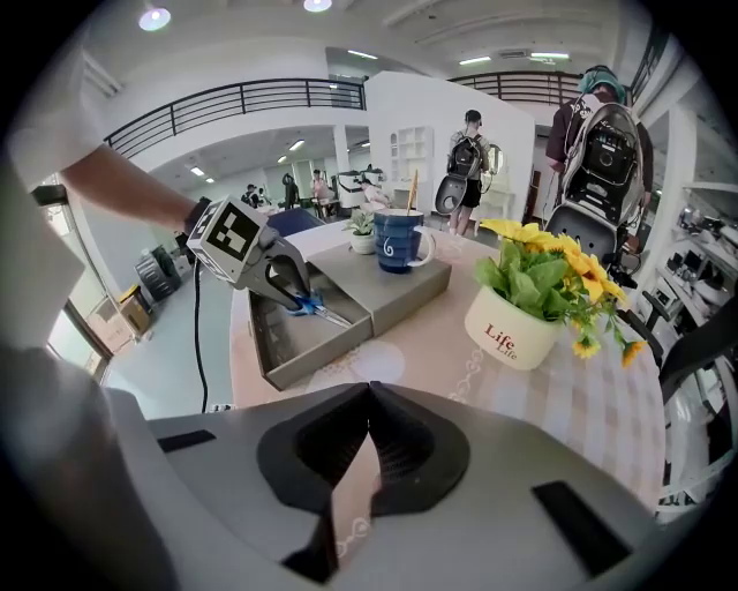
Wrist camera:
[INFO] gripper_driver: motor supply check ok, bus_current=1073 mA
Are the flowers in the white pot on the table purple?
No, they're yellow.
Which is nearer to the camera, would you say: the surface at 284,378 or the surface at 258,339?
The surface at 284,378.
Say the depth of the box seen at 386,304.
~22.2 centimeters.
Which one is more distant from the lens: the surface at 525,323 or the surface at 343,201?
The surface at 343,201.
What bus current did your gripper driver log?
1073 mA
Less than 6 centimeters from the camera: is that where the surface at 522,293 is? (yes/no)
No.
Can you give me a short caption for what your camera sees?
A hand-held gripper reaches for blue-handled scissors in an open grey box on a table with a mug and potted flowers.
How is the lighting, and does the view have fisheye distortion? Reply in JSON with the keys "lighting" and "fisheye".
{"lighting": "bright indoor", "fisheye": true}
